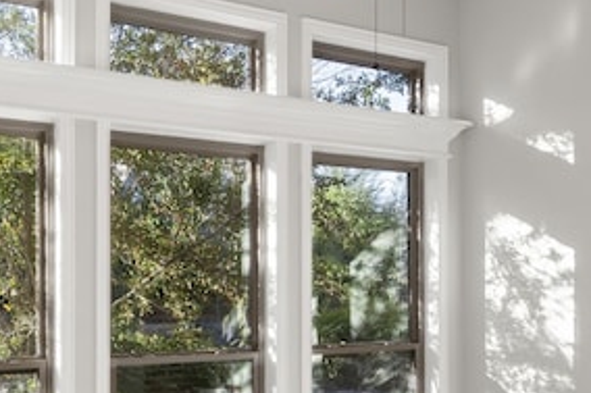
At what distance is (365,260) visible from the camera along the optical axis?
4249 mm

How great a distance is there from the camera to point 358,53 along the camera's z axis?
4.35 metres

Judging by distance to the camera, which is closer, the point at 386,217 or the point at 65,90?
the point at 65,90

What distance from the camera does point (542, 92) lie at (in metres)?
4.15

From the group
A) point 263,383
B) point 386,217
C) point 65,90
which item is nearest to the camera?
point 65,90

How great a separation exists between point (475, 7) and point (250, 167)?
1.80 metres

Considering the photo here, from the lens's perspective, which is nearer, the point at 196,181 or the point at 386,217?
the point at 196,181

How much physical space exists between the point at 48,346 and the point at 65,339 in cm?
12

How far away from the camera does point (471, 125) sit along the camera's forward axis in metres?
4.48

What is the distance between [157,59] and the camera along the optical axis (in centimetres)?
358

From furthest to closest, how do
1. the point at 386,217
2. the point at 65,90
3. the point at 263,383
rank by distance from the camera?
the point at 386,217
the point at 263,383
the point at 65,90

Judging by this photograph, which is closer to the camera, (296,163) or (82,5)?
(82,5)

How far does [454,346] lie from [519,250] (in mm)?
713

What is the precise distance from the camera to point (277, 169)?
3.78m

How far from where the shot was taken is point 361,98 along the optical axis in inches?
169

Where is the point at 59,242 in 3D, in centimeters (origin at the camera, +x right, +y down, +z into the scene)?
(-110, 21, 308)

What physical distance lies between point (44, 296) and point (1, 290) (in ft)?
0.68

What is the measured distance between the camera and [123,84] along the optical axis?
10.7ft

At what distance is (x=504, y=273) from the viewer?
4228 mm

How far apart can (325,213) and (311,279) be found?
0.43 m

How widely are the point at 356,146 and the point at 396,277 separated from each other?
892 millimetres

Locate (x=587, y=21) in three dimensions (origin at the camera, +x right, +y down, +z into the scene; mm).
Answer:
(1471, -868, 3975)

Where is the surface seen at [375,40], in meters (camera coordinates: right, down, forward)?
(0.44, -0.89, 4.31)
